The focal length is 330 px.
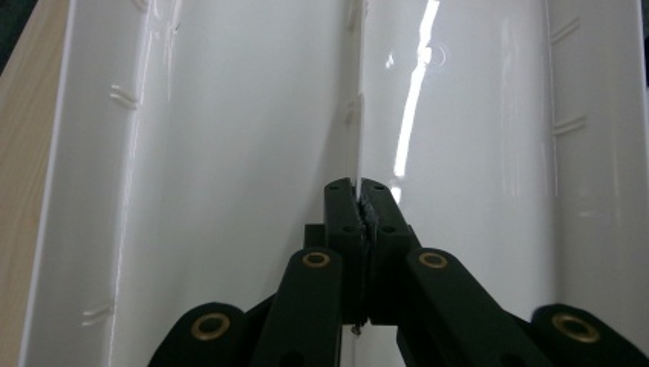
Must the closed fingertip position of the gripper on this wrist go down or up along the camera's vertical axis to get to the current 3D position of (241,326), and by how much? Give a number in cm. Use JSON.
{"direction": "down", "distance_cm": 1.8}

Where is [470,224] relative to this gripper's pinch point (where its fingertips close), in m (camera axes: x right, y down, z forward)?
(0.071, 0.015, 0.070)

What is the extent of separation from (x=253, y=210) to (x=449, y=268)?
12.1 centimetres

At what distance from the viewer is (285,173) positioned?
0.587 ft

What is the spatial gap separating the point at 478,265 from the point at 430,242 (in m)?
0.030

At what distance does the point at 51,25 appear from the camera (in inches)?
15.51

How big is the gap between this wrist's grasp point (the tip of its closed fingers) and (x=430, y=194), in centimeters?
8.5

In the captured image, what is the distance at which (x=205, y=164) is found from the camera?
0.176 metres

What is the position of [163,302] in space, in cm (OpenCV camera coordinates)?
(-8.1, 6.0, 16.6)

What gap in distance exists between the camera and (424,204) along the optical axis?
182mm

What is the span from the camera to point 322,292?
65mm

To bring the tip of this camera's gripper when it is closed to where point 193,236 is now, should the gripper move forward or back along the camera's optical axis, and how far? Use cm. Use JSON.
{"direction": "forward", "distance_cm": 5.8}

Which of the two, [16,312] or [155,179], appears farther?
[16,312]

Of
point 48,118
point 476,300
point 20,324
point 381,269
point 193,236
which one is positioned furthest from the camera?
point 48,118

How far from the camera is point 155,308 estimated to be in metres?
0.166

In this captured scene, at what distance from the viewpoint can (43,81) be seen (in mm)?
379

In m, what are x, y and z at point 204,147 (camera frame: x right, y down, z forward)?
(-0.064, -0.019, 0.177)

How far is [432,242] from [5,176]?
0.444 meters

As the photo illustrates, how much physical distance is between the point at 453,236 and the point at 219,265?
12.6 cm

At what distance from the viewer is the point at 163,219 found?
171mm

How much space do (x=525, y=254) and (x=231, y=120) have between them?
179 millimetres

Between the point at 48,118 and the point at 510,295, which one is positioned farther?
the point at 48,118

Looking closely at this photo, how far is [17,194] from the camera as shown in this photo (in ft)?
1.157

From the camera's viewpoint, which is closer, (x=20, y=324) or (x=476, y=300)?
(x=476, y=300)

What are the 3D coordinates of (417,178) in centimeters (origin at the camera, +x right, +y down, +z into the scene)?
(5.1, -0.3, 18.3)

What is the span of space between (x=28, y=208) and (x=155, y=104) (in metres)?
0.291

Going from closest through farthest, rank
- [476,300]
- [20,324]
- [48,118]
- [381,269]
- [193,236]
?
1. [476,300]
2. [381,269]
3. [193,236]
4. [20,324]
5. [48,118]
